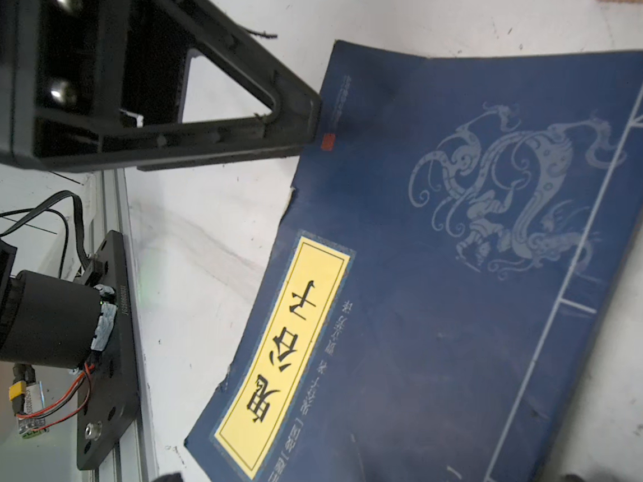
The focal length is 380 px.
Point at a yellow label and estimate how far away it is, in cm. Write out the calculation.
Location: (250, 426)
Endpoints: (234, 460), (327, 246)
Size in pixels = sqrt((327 - 234)^2 + (460 - 246)^2) = 233 px
Real size: about 10.1 cm
Depth = focal length * real size / size in pixels = 380 * 10.1 / 233 = 16.5 cm
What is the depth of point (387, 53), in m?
0.176
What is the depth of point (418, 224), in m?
0.142
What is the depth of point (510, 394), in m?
0.110
